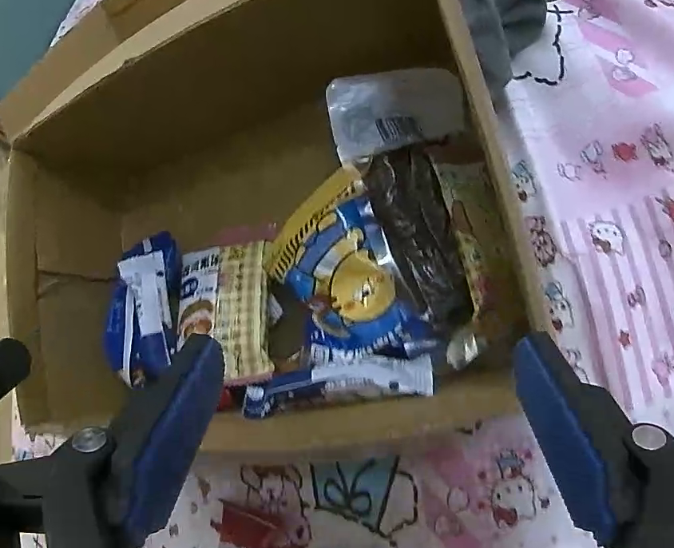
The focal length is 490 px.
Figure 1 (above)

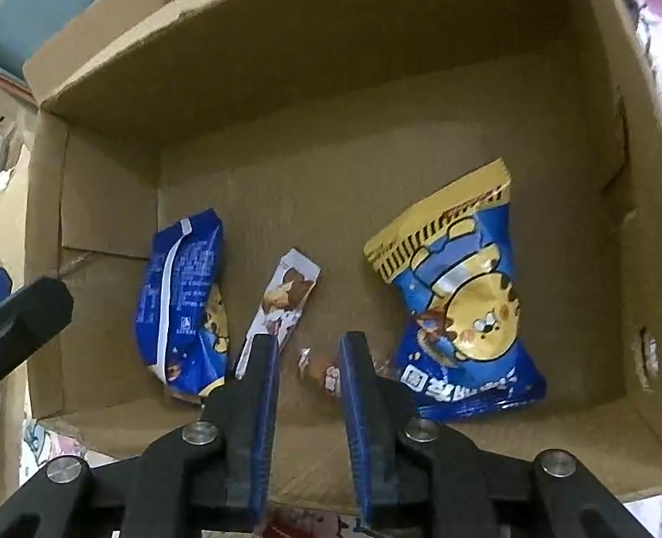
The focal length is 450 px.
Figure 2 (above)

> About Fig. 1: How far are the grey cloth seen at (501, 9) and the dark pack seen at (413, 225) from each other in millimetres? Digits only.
148
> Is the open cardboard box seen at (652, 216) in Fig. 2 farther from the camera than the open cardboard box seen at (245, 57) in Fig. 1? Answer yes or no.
No.
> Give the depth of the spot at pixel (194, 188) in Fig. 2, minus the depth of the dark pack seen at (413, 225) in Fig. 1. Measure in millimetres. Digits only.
48
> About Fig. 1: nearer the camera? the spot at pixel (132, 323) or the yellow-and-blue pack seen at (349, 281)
yellow-and-blue pack seen at (349, 281)
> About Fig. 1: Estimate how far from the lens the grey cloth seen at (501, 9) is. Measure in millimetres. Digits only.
251
